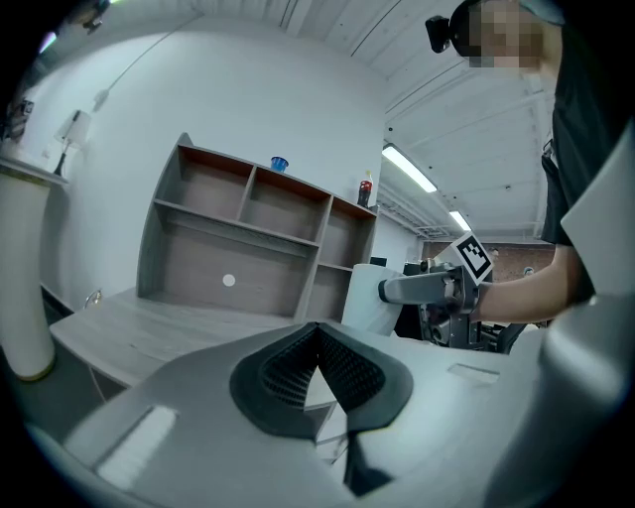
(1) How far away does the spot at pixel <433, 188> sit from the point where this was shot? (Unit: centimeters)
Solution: 191.9 cm
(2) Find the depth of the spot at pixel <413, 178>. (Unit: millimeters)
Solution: 1883 mm
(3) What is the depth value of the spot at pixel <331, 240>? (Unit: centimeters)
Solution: 73.7 cm
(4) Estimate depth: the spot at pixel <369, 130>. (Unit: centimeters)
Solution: 82.8 cm
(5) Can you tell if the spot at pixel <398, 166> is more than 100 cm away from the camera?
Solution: yes
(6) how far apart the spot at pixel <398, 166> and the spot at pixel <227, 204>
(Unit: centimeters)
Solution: 214.5 cm
